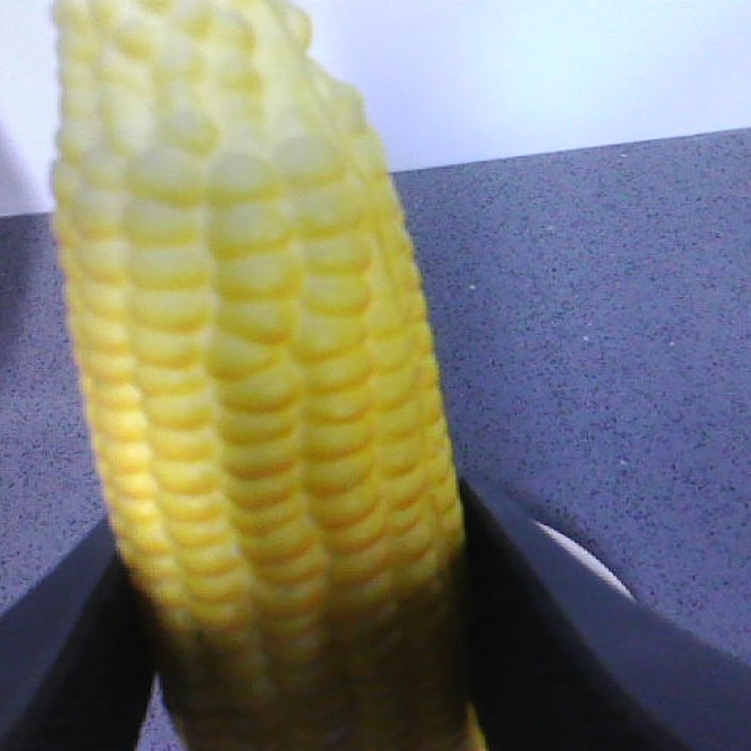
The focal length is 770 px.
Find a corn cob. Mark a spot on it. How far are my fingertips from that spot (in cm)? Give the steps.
Where the fingertips would meet: pixel (303, 535), depth ~ 12.0 cm
Corn cob: pixel (246, 304), depth ~ 7.9 cm
Ahead = object depth - fingertip depth = 7.9 - 12.0 = -4.1 cm
Right of the fingertips ~ -0.6 cm
Down from the fingertips ~ -3.4 cm
Total distance = sqrt(ahead**2 + right**2 + down**2) = sqrt((-4.1)**2 + (-0.6)**2 + (-3.4)**2) = 5.4 cm
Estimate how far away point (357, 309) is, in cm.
8.3
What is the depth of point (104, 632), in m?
0.083
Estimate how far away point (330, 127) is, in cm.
8.1
